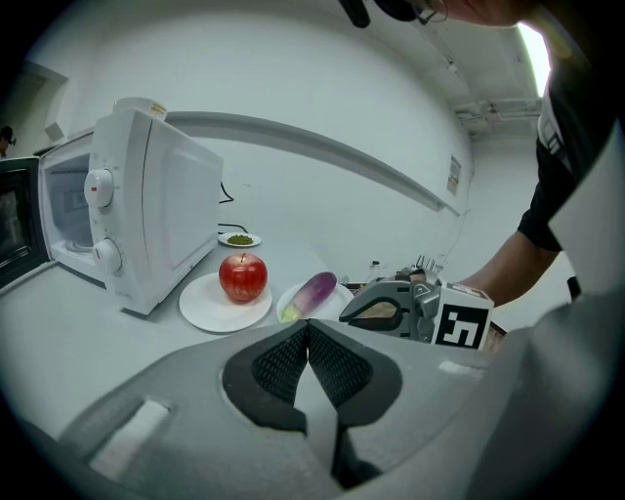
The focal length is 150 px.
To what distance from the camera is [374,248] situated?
1.719 m

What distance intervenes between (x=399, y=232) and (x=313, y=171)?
134.8cm

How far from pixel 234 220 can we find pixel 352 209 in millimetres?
1120

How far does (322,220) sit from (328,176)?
416 millimetres

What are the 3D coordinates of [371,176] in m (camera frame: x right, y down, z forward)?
(0.630, -0.748, 1.388)

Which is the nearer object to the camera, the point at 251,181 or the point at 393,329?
the point at 393,329

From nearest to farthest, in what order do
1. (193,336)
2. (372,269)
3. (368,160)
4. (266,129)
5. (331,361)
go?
(331,361) → (193,336) → (266,129) → (368,160) → (372,269)

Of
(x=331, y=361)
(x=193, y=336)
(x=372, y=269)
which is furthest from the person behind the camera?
(x=372, y=269)

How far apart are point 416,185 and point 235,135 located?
6.431 ft

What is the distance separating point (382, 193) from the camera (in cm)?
149.3

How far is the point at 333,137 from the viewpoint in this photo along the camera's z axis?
1021 millimetres

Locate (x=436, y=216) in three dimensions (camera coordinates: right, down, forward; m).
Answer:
(1.969, -0.499, 1.896)

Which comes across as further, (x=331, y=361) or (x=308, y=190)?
(x=308, y=190)

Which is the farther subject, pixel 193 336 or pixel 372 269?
pixel 372 269

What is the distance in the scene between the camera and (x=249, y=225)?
1225 millimetres

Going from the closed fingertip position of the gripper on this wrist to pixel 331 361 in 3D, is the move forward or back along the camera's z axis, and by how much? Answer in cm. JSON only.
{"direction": "back", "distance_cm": 3.8}

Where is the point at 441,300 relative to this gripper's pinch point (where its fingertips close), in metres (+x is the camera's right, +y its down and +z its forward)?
(0.136, 0.005, 0.017)

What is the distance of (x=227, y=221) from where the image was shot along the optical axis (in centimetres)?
115.7

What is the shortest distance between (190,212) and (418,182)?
6.598 feet

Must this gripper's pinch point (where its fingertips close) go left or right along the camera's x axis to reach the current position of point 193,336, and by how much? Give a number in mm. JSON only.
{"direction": "left", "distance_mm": 161}

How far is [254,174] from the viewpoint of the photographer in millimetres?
1098

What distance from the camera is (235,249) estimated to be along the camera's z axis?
0.439 meters

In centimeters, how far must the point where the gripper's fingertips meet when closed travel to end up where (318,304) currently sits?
14.6

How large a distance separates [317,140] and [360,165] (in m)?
0.503

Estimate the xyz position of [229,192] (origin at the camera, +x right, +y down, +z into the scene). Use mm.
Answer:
(-678, -456, 1088)

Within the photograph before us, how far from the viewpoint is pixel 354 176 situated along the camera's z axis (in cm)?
133.8

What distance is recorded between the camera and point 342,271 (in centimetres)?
169.9
